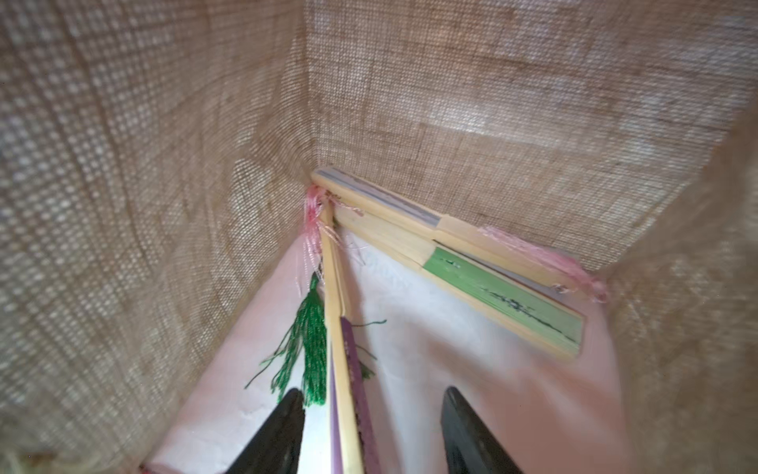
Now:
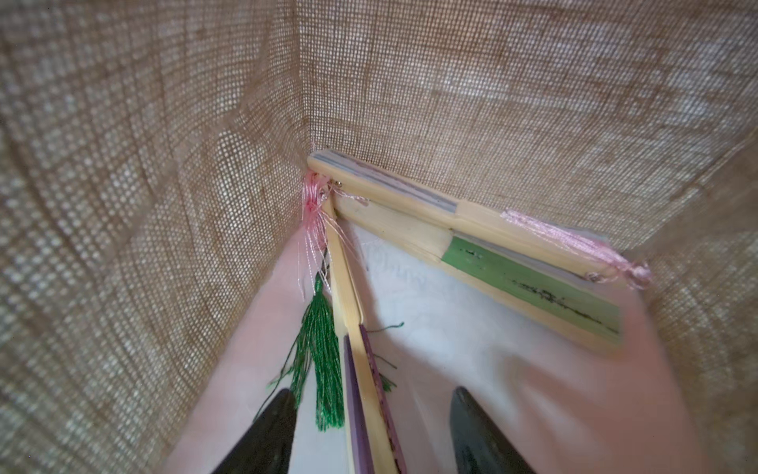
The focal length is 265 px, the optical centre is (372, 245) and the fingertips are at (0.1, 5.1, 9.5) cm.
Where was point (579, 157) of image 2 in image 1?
[549, 184]
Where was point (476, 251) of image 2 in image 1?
[455, 261]
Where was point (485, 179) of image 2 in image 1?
[468, 199]
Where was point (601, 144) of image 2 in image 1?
[567, 175]
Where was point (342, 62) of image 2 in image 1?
[344, 96]
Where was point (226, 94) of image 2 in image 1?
[243, 133]
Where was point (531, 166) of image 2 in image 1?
[508, 190]
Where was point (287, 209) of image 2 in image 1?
[290, 219]
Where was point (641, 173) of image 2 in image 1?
[604, 201]
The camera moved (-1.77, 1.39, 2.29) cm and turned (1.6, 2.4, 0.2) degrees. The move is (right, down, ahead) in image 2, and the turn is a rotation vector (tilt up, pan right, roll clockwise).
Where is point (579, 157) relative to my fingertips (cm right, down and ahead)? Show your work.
In image 1: (549, 184)
Lens distortion: small
Without the rotation = (549, 184) rotated by (-1.6, -2.4, -0.2) degrees = (532, 193)
Shift in x = 532 - 579 = -47 px
Pixels from centre = 532 - 372 = 160 px
Depth = (focal length × move right - pixels from centre × move ahead) / shift = (265 × (-1.77) - 160 × 2.29) / (-47) = (-469.05 - 366.4) / (-47) = -835.45 / (-47) = 17.8 cm
Right of the camera ≈ 13.9 cm
Down from the camera ≈ -5.6 cm
From the fingertips = (right, down, depth) - fingertips = (13.9, -5.6, 17.8) - (0.1, 5.1, 9.5) = (13.8, -10.7, 8.3) cm
If I closed now, would that point be between the fingertips? no
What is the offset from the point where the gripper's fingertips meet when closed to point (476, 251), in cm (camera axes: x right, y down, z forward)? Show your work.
In image 1: (455, 261)
Lens distortion: small
Without the rotation = (455, 261) rotated by (-1.6, -2.4, -0.2) degrees = (443, 268)
Shift in x = 443 - 476 = -33 px
Pixels from centre = 443 - 372 = 71 px
Depth = (focal length × move right - pixels from centre × move ahead) / shift = (265 × (-1.77) - 71 × 2.29) / (-33) = (-469.05 - 162.59) / (-33) = -631.64 / (-33) = 19.1 cm
Right of the camera = (x - centre x) × depth / focal length = (476 - 372) × 19.1 / 265 = 7.5 cm
Down from the camera = (y - centre y) × depth / focal length = (251 - 245) × 19.1 / 265 = 0.4 cm
From the fingertips = (right, down, depth) - fingertips = (7.5, 0.4, 19.1) - (0.1, 5.1, 9.5) = (7.4, -4.7, 9.6) cm
If I closed now, would that point be between the fingertips? no
